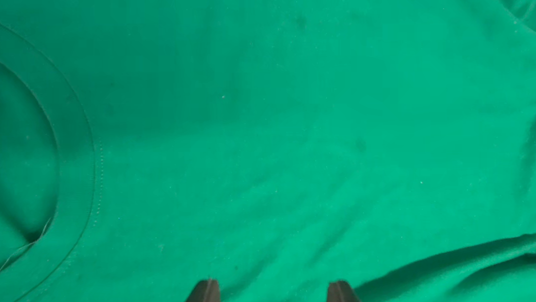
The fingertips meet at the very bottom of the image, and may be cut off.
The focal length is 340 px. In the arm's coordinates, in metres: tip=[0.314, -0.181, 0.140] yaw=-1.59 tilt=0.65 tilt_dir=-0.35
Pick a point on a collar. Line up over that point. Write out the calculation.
Collar: at (75, 136)
Where the gripper would land: (230, 221)
Error right in the image ≈ -0.094 m
Error up in the image ≈ 0.050 m
Image right, in the arm's axes = (cos(yaw), sin(yaw)) = (cos(-1.59), sin(-1.59)) = (-0.019, -1.000)
Image up, in the arm's axes = (-sin(yaw), cos(yaw)) = (1.000, -0.019)
Move = error right * image right + error up * image up = -0.094 * (-0.019, -1.000) + 0.050 * (1.000, -0.019) = (0.052, 0.093) m
Goal = tip + move = (0.314, -0.181) + (0.052, 0.093) = (0.366, -0.088) m
Length of the move = sqrt(0.052^2 + 0.093^2) = 0.107 m
Already lined up (within 0.02 m)? 0.107 >= 0.02, so no
